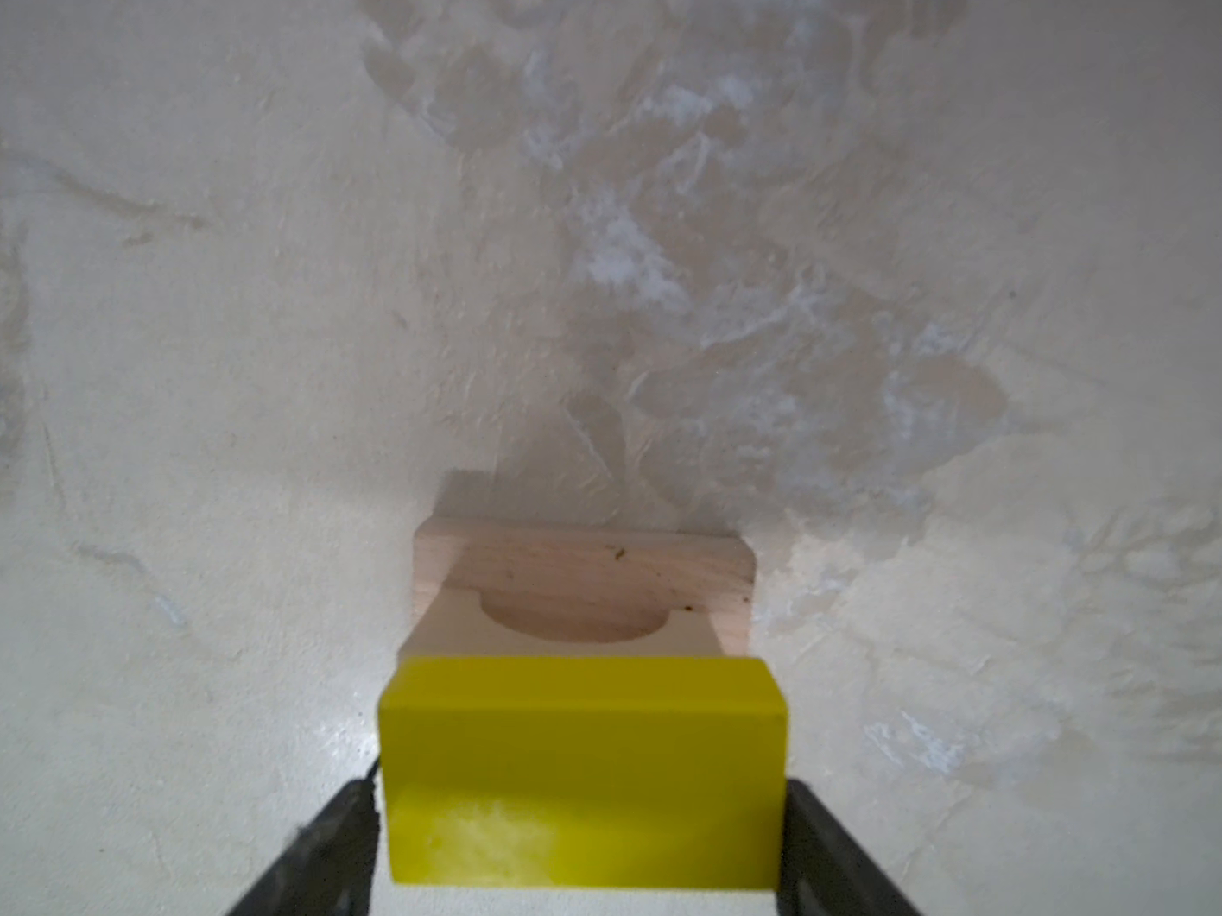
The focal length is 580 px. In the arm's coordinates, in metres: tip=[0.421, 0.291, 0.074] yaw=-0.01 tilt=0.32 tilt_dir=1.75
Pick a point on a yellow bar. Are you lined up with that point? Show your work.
Yellow bar: pixel (580, 768)
Where the gripper would land: (568, 824)
Offset right in the picture ≈ 0.002 m
Offset up in the picture ≈ 0.013 m
Picture right, in the arm's axes = (cos(yaw), sin(yaw)) = (cos(-0.01), sin(-0.01)) = (1.000, -0.010)
Picture up, in the arm's axes = (-sin(yaw), cos(yaw)) = (0.010, 1.000)
Move = offset right × picture right + offset up × picture up = 0.002 × (1.000, -0.010) + 0.013 × (0.010, 1.000) = (0.002, 0.013) m
Goal = tip + move = (0.421, 0.291) + (0.002, 0.013) = (0.423, 0.304) m
Length of the move = √(0.002² + 0.013²) = 0.013 m
Lined up (within 0.02 m)? 0.013 < 0.02, so yes
